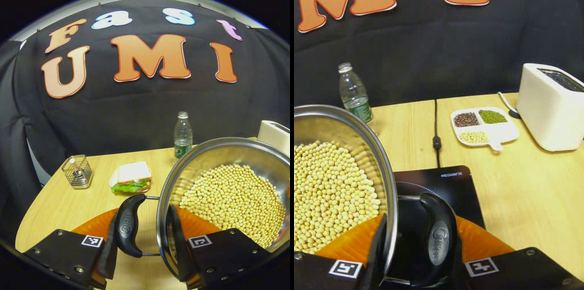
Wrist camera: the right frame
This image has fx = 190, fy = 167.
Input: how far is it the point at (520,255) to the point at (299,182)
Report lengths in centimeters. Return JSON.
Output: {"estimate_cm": 23.2}
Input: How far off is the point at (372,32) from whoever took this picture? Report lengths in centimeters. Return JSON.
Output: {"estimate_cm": 47.0}
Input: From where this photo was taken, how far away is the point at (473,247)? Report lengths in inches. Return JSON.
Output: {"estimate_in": 3.5}
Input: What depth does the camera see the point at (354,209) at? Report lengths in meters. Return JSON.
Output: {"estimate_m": 0.160}
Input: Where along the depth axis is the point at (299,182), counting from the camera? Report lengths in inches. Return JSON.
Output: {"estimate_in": 6.9}
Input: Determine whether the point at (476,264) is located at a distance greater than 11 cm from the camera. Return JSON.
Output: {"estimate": false}
